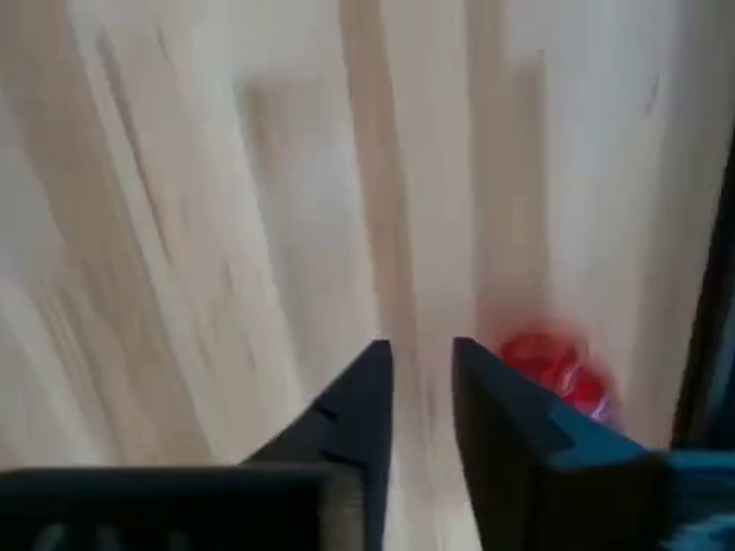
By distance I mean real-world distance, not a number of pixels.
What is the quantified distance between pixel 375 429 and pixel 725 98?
194 mm

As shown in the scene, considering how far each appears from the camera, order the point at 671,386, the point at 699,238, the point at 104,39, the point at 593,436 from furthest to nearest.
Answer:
the point at 671,386 → the point at 699,238 → the point at 104,39 → the point at 593,436

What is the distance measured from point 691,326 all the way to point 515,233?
0.098 m

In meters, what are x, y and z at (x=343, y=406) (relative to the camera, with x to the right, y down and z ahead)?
(-0.003, 0.019, 0.073)

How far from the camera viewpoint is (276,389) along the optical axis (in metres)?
0.255

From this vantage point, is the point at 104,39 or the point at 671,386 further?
the point at 671,386

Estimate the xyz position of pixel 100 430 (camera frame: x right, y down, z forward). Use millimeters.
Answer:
(-147, 85, 274)

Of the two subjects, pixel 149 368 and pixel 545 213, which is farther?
pixel 149 368

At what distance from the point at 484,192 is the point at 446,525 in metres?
0.208

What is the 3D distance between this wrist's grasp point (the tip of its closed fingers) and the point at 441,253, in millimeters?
113

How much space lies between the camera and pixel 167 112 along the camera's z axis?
19.4 cm

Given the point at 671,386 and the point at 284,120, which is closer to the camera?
the point at 284,120

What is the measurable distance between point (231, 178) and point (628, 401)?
0.219 meters

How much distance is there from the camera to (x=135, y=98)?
19.2cm

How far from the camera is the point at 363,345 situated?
0.241 metres

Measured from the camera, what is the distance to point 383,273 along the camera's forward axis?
222 mm

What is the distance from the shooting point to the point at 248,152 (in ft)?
0.655

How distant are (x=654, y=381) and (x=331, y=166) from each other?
188 millimetres

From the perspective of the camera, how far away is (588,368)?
241 millimetres

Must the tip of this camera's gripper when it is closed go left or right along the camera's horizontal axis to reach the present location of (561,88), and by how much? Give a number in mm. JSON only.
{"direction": "right", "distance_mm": 60}

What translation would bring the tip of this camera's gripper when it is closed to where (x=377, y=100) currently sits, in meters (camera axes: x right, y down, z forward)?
(-0.008, -0.085, 0.079)

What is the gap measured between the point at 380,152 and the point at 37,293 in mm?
174

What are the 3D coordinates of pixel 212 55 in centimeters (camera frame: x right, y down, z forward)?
(-5.7, -8.1, 18.4)

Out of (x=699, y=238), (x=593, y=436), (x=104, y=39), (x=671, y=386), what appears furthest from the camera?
(x=671, y=386)

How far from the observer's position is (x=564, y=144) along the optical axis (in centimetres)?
19.2

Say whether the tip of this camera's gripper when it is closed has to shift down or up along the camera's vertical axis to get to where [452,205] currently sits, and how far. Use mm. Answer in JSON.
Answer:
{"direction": "up", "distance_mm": 47}

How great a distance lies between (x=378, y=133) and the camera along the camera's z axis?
0.194 metres
